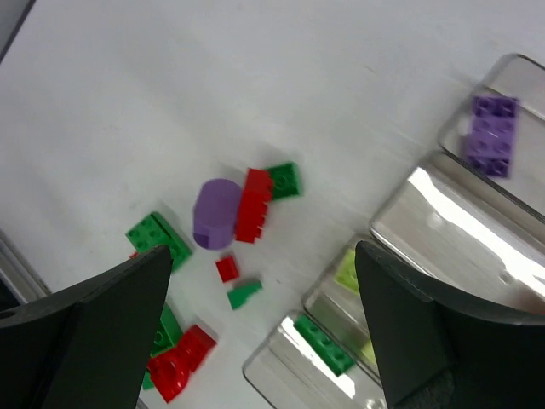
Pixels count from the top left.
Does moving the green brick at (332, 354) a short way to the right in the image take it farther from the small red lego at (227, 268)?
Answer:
yes
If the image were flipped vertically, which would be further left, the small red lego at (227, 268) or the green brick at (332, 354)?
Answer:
the small red lego
